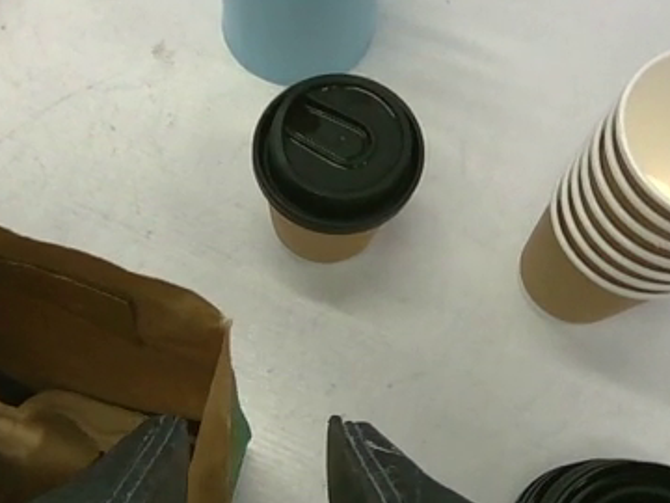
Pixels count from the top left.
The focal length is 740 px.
Question: Is the takeout coffee at pixel (335,161) in excess of 20 centimeters from the lens? Answer yes or no.
Answer: yes

Question: The point at (278,142) is how far from the camera? Measure in centimeters. Roughly is fine.
Answer: 37 centimeters

Question: Estimate how far the takeout coffee at pixel (335,161) lies from the point at (278,142) in the physical scene. Measure in centimeters. Roughly is fine.
Answer: 3 centimeters

Question: which one is more distant the point at (501,412) or the point at (358,149)
Answer: the point at (501,412)

Question: Please compare the point at (131,32) and the point at (549,291) and say which is nearer to the camera.
Answer: the point at (549,291)

Question: Is the point at (192,125) less than 90 centimeters away from where the picture was taken? Answer yes or no.
Answer: yes

Question: Under 20 centimeters from the camera, the point at (235,243)? Answer yes or no.
Answer: no

